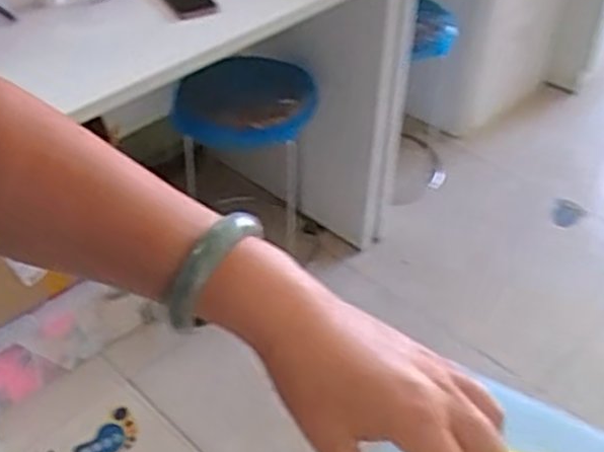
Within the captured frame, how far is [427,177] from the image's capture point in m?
2.419

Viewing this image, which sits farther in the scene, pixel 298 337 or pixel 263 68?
pixel 263 68

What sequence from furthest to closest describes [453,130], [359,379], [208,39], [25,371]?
[453,130] > [25,371] > [208,39] > [359,379]

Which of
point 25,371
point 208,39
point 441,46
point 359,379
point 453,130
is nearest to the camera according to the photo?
point 359,379

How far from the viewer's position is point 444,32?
2041mm

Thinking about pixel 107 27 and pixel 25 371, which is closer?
pixel 107 27

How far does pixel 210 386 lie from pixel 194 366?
0.212ft

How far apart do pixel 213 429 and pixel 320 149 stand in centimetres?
71.9

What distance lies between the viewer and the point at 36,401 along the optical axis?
5.476ft

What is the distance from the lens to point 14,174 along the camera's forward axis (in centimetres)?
39.4

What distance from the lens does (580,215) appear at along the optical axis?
2.261 metres

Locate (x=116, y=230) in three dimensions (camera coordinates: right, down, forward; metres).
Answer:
(-0.095, 0.002, 0.402)

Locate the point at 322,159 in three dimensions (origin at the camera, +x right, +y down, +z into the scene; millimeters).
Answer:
(50, -165, 1985)

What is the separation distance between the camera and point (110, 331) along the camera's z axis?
182.2 cm

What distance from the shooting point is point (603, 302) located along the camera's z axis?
2.132 metres

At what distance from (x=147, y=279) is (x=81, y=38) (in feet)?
3.670

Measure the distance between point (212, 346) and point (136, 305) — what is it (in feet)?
0.711

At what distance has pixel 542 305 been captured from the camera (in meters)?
2.170

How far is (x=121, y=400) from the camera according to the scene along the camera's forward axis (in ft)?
5.576

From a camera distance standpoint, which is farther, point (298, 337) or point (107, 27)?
point (107, 27)

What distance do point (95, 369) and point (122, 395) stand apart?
0.094 metres

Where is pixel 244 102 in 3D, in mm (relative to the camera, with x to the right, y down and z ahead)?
(-122, -261, 1680)

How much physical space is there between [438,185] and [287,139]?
877 mm
